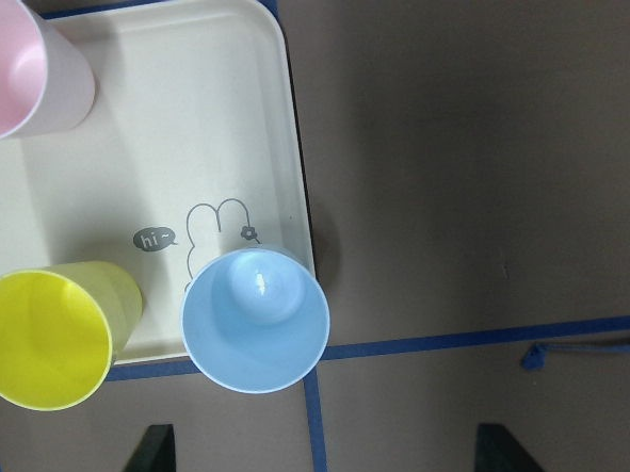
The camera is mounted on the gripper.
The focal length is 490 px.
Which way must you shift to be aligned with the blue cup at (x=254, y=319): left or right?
Left
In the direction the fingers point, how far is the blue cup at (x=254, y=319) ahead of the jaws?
17.6 cm
